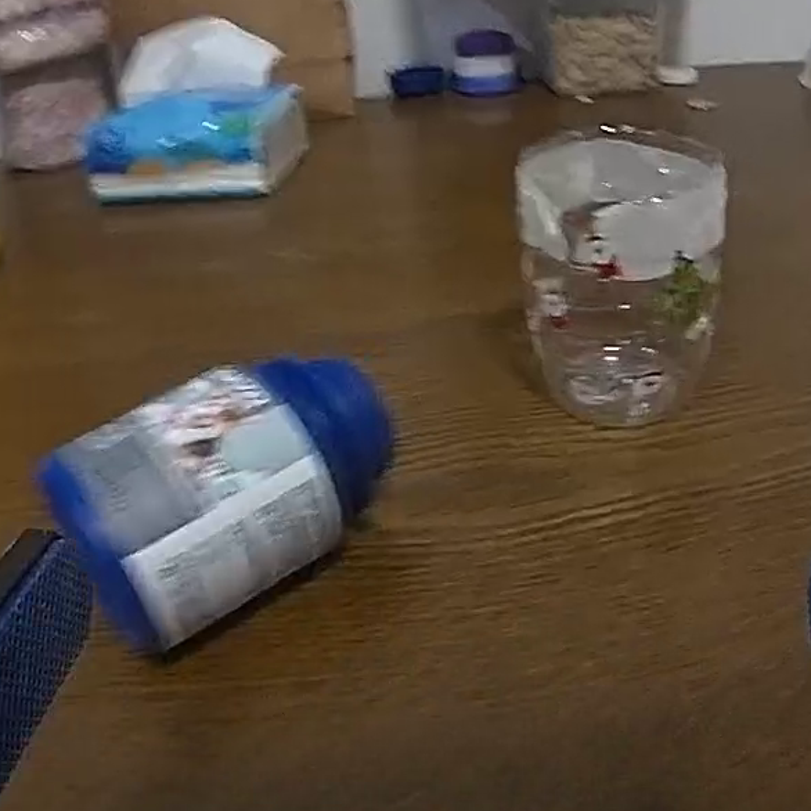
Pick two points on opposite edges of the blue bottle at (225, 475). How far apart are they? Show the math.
Physical size ≈ 6.0 cm
Opposite edges: (179, 387), (279, 580)
Apparent size = √((279 − 179)² + (580 − 387)²) = 217 px
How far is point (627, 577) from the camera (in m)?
0.239
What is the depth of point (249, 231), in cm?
50.7
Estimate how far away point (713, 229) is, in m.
0.278
